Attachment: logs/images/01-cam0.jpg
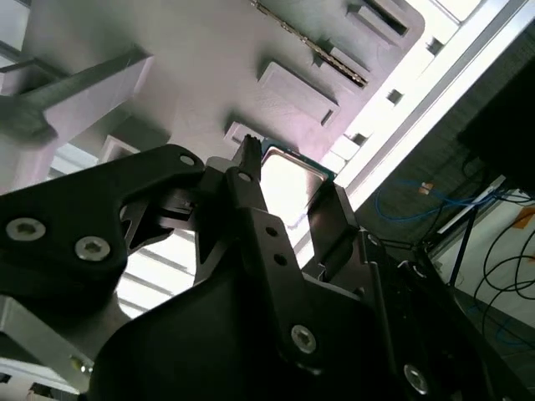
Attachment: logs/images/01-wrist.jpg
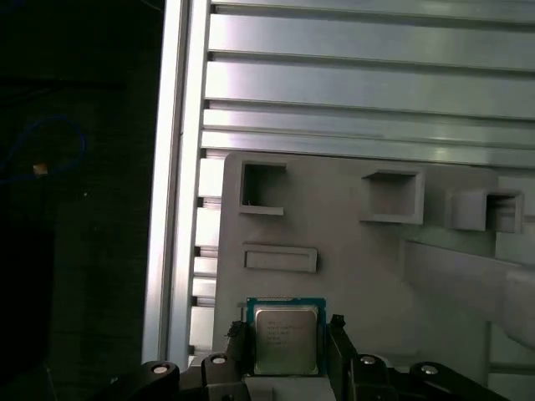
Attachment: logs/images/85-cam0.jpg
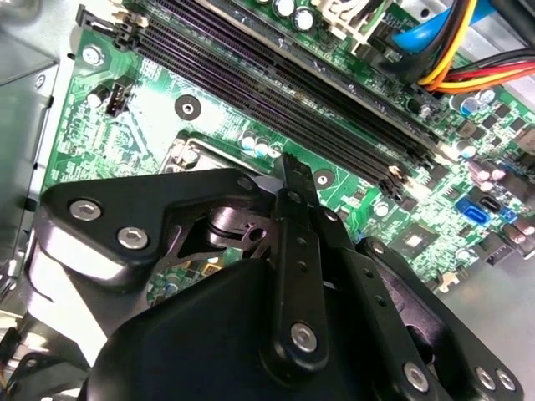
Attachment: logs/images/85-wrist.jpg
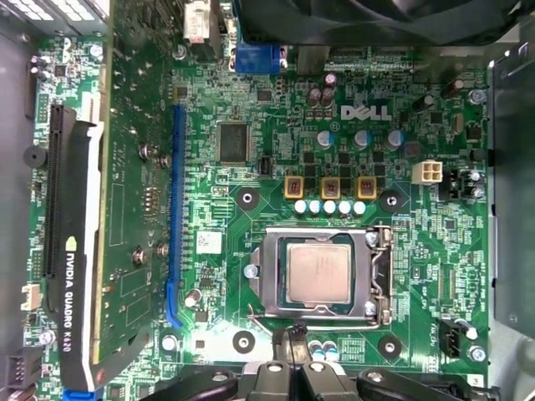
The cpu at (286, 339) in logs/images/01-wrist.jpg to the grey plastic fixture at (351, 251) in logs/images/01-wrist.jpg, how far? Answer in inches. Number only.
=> 4.9
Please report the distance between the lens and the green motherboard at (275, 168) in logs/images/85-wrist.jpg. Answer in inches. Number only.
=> 6.9
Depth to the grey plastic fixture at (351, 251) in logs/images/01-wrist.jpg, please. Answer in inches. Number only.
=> 10.3
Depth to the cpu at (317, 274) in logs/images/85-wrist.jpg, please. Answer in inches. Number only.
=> 6.6
